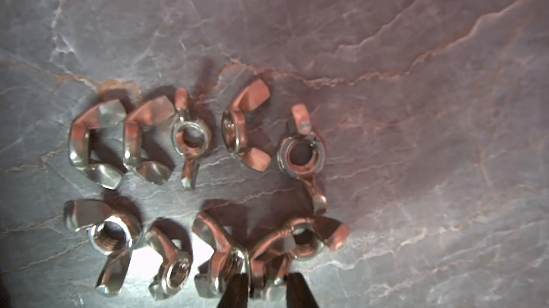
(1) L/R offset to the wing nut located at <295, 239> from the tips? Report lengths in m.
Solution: 0.014m to the right
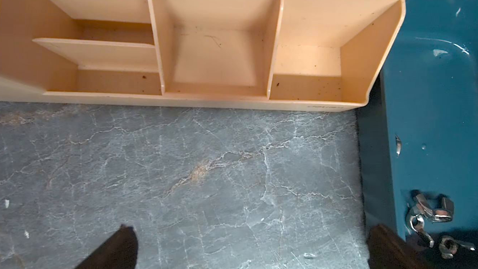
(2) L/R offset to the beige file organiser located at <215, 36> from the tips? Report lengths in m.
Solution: 0.031m to the left
